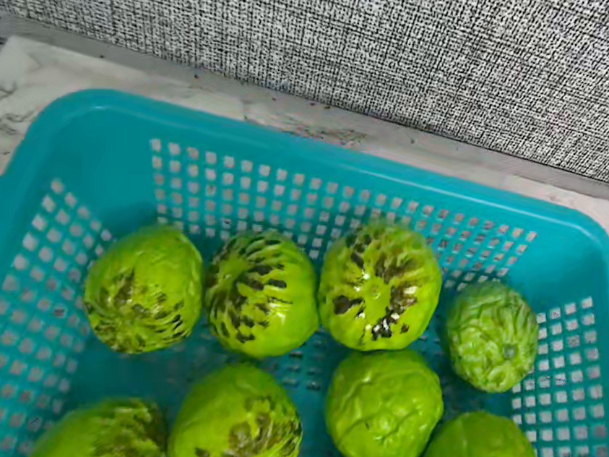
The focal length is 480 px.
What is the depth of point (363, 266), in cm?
27.9
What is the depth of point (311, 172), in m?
0.29
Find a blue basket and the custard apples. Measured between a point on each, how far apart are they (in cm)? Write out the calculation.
Blue basket: at (305, 155), depth ≈ 28.7 cm
Custard apples: at (380, 285), depth ≈ 27.7 cm
Offset in the image plane ≈ 8.3 cm
Depth offset = 28.7 - 27.7 = 1.0 cm
Total distance = √(offset in the image plane² + depth offset²) = √(8.3² + 1.0²) = 8.4 cm
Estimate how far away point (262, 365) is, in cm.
32.2
